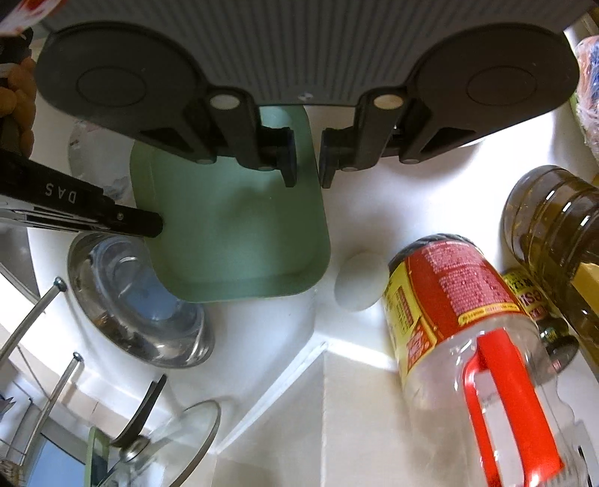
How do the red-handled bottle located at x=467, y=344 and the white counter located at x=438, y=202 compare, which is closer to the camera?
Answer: The red-handled bottle.
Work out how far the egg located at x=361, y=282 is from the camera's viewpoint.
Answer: ~23.3 cm.
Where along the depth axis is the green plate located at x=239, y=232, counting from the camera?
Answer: ~18.7 cm.
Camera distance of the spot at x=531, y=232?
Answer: ~18.6 cm.
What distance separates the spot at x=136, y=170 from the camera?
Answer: ~16.8 cm.
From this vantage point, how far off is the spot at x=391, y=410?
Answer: ~21.1 cm.
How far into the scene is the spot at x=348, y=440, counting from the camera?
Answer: ~17.1 cm.
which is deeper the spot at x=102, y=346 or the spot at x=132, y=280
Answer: The spot at x=102, y=346.
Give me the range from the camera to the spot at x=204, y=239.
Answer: ~19.0 cm.
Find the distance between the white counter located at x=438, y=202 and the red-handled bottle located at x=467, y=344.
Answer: ~13.5 cm.
